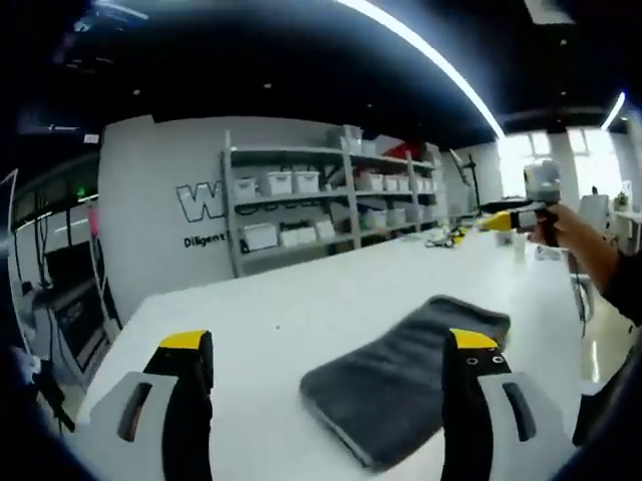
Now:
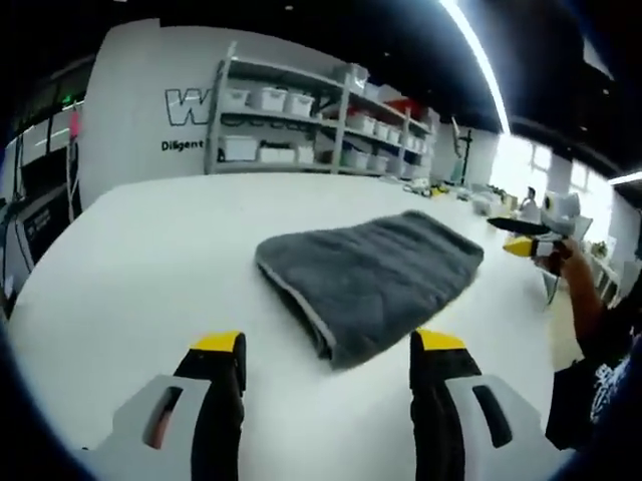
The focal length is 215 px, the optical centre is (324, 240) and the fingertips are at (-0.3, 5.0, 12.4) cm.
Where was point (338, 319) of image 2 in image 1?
[374, 443]
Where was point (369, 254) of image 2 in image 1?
[396, 372]
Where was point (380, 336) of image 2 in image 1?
[409, 444]
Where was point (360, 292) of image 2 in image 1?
[390, 414]
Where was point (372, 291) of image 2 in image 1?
[401, 410]
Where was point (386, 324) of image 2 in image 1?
[415, 433]
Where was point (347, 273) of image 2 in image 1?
[379, 397]
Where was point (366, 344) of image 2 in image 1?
[397, 456]
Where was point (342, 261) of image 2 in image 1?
[374, 384]
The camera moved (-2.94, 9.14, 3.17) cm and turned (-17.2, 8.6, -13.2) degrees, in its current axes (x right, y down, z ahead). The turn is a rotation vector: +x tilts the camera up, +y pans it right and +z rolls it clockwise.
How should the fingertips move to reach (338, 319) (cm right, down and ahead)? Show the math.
Match in image 1: (374, 443)
Lens distortion: large, but it has little effect on this depth
Without the rotation = (374, 443) rotated by (17.2, -8.6, 13.2) degrees = (303, 346)
Disparity in x = 303 - 338 = -35 px
Pixels from centre = 303 - 324 = -21 px
Depth = (focal length * move right - pixels from centre * move ahead) / disparity = (215 * (-2.94) - (-21) * 3.17) / (-35) = (-632.1 - (-66.57)) / (-35) = -565.53 / (-35) = 16.2 cm
Right of the camera ≈ 1.1 cm
Down from the camera ≈ 6.2 cm
Offset = (right, down, depth) - fingertips = (1.1, 6.2, 16.2) - (-0.3, 5.0, 12.4) = (1.4, 1.2, 3.8) cm
Between the fingers? no
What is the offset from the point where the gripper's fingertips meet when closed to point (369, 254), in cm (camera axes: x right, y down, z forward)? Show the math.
Match in image 1: (396, 372)
Lens distortion: too large to triangulate
Depth ≈ 25.5 cm
Right of the camera = (x - centre x) * depth / focal length = (369 - 324) * 25.5 / 215 = 5.3 cm
Down from the camera = (y - centre y) * depth / focal length = (254 - 240) * 25.5 / 215 = 1.7 cm
Offset = (right, down, depth) - fingertips = (5.3, 1.7, 25.5) - (-0.3, 5.0, 12.4) = (5.6, -3.3, 13.1) cm
Between the fingers? no
